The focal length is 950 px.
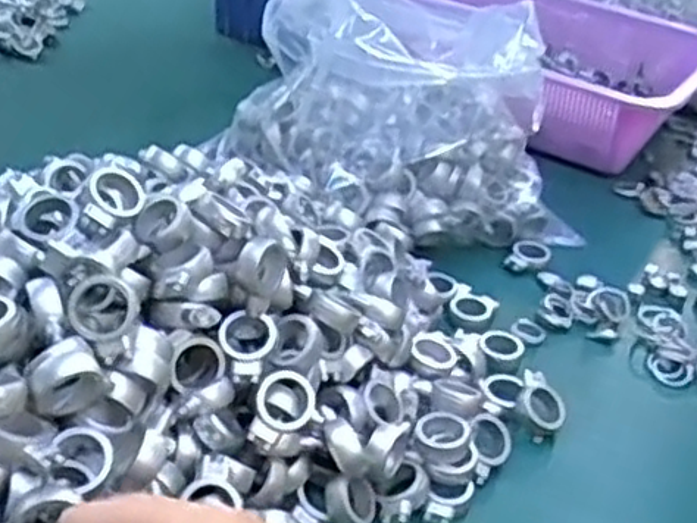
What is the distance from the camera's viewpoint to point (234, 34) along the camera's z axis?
927 millimetres

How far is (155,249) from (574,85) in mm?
392

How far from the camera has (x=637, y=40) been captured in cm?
88.5

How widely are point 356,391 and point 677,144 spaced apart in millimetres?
486

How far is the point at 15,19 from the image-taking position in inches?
34.31

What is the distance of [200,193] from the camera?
45.1cm

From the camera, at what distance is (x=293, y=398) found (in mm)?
425

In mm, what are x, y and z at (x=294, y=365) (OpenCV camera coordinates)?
(-24, 47, 437)

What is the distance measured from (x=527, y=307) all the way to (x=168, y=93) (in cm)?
43.0

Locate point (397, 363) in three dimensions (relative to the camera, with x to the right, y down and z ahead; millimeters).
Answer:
(25, 51, 485)

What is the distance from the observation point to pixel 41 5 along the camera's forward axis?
909 mm

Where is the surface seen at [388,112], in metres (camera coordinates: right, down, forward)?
(0.028, -0.105, 0.662)

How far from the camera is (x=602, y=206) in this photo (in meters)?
0.715

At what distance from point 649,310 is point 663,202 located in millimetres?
153

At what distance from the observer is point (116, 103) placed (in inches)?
33.41

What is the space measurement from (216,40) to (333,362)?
0.579m

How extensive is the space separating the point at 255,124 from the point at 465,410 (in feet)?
0.863

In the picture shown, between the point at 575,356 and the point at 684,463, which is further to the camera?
the point at 575,356

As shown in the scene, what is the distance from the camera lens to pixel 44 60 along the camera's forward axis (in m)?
0.835

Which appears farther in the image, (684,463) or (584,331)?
(584,331)
